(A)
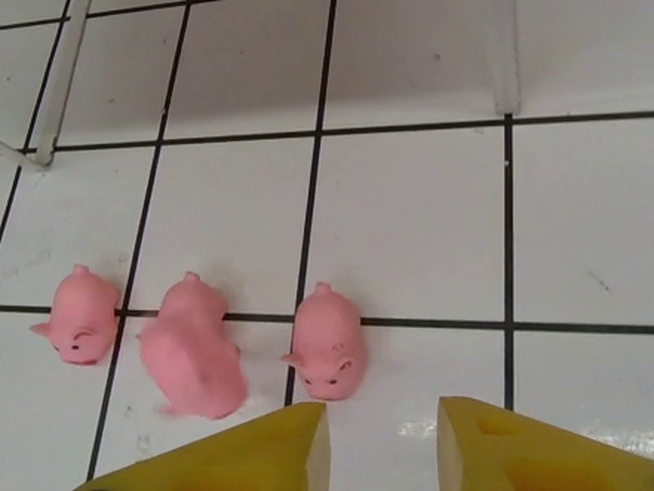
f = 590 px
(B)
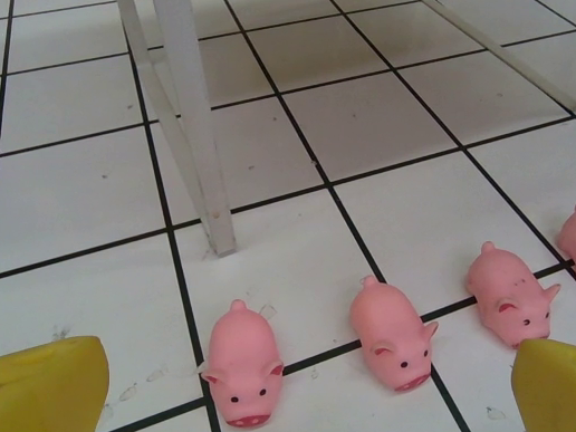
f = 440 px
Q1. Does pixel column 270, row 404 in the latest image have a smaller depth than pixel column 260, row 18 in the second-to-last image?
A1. Yes.

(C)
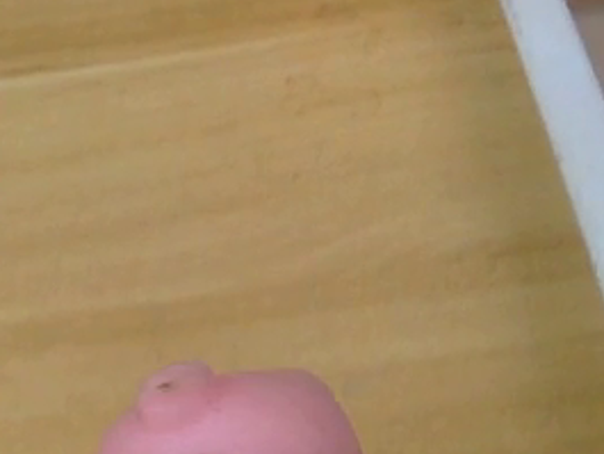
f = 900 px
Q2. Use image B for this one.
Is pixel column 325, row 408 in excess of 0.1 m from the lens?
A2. Yes.

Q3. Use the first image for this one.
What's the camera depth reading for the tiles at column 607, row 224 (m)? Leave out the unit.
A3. 0.252

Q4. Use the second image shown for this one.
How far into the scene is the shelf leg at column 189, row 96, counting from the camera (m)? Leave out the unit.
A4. 0.169

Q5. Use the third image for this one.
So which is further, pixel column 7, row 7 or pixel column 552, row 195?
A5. pixel column 7, row 7

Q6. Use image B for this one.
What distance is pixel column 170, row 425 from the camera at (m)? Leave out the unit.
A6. 0.193

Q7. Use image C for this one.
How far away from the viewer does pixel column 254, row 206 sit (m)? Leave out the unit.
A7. 0.192

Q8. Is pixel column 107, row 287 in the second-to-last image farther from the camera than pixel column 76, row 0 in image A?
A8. No.

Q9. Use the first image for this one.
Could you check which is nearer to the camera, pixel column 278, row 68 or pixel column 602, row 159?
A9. pixel column 602, row 159

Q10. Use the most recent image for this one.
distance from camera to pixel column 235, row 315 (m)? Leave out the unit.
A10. 0.176

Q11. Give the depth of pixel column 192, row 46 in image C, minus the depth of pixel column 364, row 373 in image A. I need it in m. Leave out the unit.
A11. -0.047

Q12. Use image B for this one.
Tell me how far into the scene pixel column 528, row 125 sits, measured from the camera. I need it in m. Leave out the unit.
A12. 0.311

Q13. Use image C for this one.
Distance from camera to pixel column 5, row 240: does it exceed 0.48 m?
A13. No.

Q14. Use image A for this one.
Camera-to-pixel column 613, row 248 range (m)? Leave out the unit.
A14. 0.249

